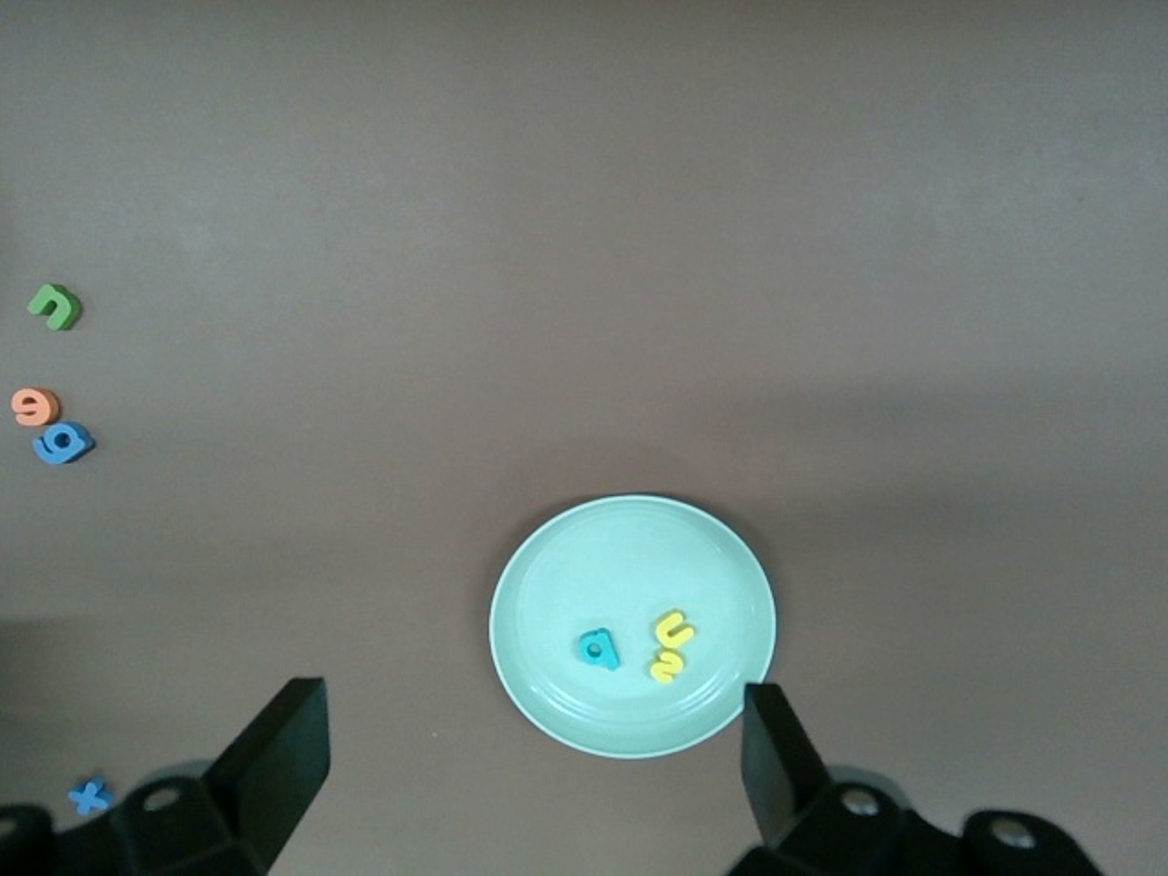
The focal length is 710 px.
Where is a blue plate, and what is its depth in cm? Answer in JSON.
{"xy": [614, 564], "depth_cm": 49.9}
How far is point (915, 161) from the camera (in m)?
0.445
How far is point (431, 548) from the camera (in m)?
0.501
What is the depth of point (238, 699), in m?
0.528
